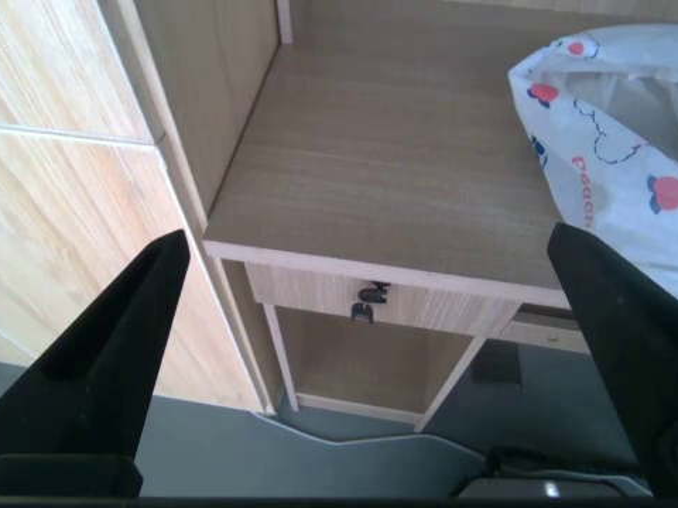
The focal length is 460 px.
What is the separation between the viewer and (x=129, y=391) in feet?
0.302

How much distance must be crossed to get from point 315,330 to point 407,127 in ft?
1.978

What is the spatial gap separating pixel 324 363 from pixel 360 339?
0.318 ft

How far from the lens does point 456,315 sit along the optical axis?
52.1 cm

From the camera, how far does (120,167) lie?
37.6 centimetres

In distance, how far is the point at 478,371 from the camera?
3.684 ft

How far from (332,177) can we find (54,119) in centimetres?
25.4

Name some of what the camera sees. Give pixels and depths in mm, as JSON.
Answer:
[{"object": "key", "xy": [363, 308], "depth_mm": 486}, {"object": "bag", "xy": [641, 141], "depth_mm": 377}]

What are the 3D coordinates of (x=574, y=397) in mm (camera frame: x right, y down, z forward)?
(550, 336, 1095)

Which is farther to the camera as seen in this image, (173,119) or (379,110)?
(379,110)

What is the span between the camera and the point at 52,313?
68.9cm

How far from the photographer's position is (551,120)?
0.421 m

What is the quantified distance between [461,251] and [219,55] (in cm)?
28.9

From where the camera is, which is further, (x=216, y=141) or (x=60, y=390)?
(x=216, y=141)

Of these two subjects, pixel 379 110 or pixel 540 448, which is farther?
pixel 540 448

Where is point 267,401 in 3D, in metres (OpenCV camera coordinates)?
(-0.150, 0.312, 0.970)

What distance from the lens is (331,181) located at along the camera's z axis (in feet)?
1.587

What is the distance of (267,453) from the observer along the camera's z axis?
39.29 inches
